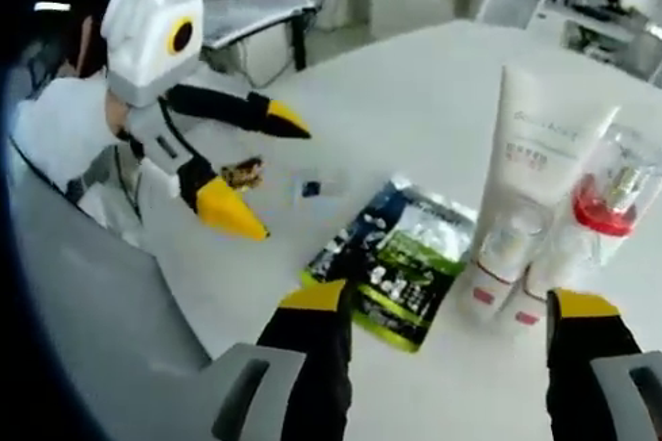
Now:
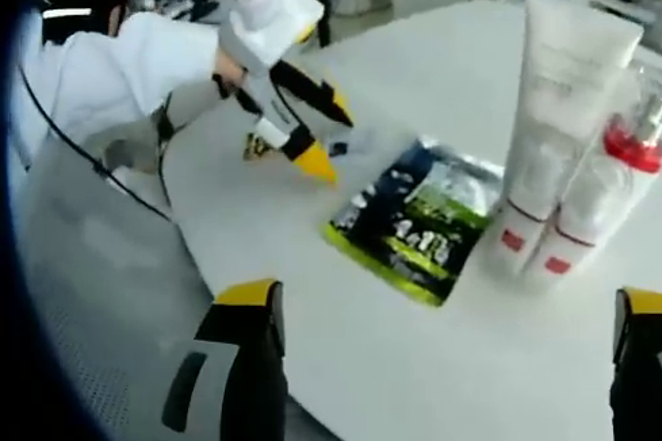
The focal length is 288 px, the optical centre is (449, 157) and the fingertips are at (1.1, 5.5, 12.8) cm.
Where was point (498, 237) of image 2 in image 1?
[470, 289]
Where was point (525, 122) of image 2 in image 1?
[497, 189]
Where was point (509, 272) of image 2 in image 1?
[480, 321]
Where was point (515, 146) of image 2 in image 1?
[486, 210]
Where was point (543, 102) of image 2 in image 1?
[516, 171]
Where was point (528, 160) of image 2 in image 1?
[499, 227]
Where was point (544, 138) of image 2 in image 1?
[516, 207]
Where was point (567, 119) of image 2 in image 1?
[540, 189]
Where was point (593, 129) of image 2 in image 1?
[565, 197]
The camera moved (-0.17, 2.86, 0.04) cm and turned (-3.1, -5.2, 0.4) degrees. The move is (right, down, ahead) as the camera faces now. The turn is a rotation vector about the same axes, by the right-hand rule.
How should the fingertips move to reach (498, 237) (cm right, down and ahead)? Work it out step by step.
Same point in image 1: (470, 289)
Lens distortion: too large to triangulate
Depth by eye ≈ 18.3 cm
Right of the camera ≈ 3.3 cm
Down from the camera ≈ 5.3 cm
From the fingertips = (right, down, depth) - fingertips = (3.3, 5.3, 18.3) - (1.1, 5.5, 12.8) = (2.2, -0.2, 5.5) cm
Between the fingers? no
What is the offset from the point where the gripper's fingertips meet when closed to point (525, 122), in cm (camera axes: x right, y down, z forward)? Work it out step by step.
Same point in image 1: (497, 189)
Lens distortion: small
Without the rotation = (497, 189) rotated by (3.1, 5.2, -0.4) degrees = (524, 173)
Disparity in y = 173 - 122 = 51 px
Pixels from centre = 173 - 157 = 16 px
Depth = (focal length · move down - pixels from centre · move ahead) / disparity = (288 · 2.86 - 16 · 0.04) / 51 = (823.68 - 0.64) / 51 = 823.04 / 51 = 16.1 cm
Right of the camera ≈ 4.4 cm
Down from the camera ≈ -2.0 cm
From the fingertips = (right, down, depth) - fingertips = (4.4, -2.0, 16.1) - (1.1, 5.5, 12.8) = (3.3, -7.5, 3.3) cm
Between the fingers? no
